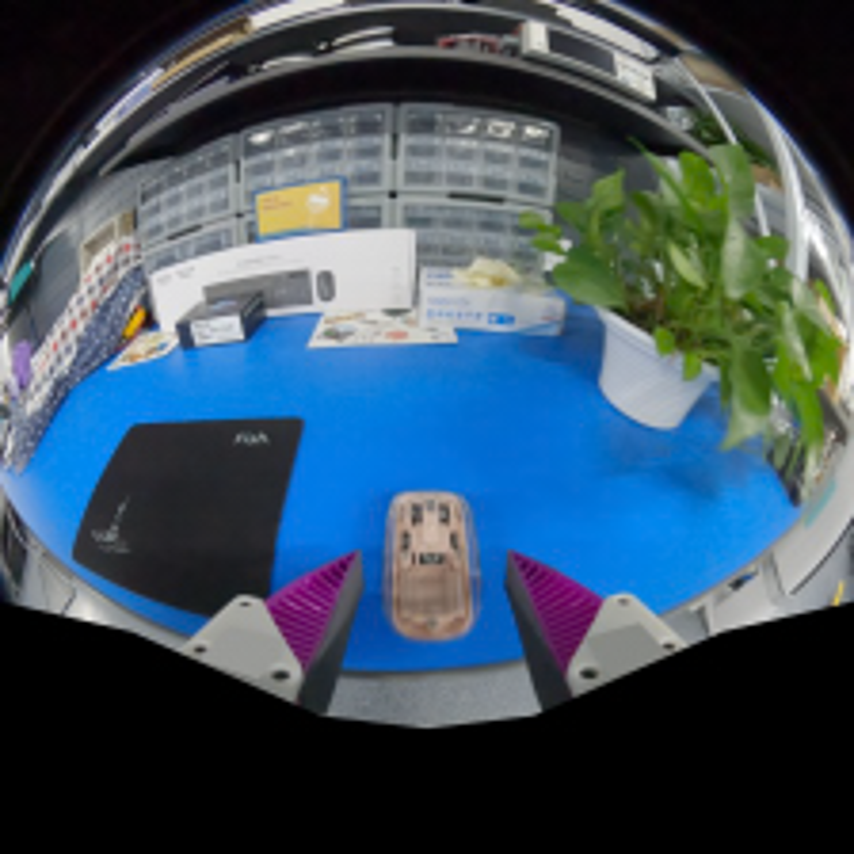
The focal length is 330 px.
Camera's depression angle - 41°
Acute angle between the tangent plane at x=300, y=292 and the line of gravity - 0°
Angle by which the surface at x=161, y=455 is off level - 1°
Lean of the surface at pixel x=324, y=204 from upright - 1°
